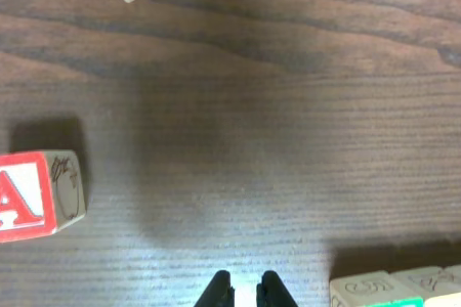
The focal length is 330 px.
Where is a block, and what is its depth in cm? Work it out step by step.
Pixel: (21, 190)
Edges: (15, 153), (28, 238)
Size in pixels = √((28 - 15)² + (238 - 153)²) = 86 px
True size ≈ 3.0 cm
Distance from the camera = focal length · true size / size in pixels = 330 · 3.0 / 86 = 11.5 cm
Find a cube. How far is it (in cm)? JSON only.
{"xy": [456, 301], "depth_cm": 13.8}
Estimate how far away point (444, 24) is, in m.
0.162
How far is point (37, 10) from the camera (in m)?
0.141
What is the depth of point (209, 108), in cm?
15.2
